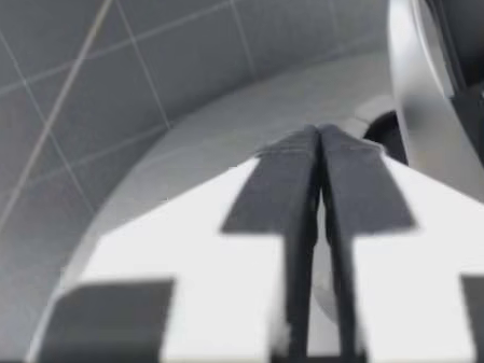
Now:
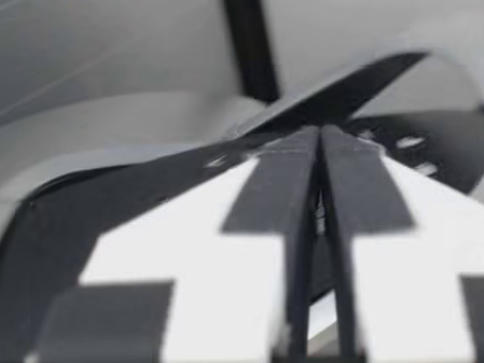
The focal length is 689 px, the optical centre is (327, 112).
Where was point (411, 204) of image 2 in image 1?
on the gripper
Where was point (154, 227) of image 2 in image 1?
on the gripper
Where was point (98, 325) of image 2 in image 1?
on the gripper
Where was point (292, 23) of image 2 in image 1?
out of view
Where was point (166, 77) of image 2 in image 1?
hidden
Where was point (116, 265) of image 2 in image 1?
on the gripper
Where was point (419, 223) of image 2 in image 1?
on the gripper
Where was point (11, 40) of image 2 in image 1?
out of view
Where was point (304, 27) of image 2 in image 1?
out of view
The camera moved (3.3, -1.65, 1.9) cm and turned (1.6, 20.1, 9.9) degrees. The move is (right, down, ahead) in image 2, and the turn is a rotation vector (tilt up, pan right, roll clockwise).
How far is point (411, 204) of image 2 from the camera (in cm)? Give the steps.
Same point in image 1: it moves with the camera, so can't triangulate
Depth ≈ 7.9 cm
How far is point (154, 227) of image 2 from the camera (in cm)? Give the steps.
Same point in image 1: it moves with the camera, so can't triangulate
Depth ≈ 7.2 cm
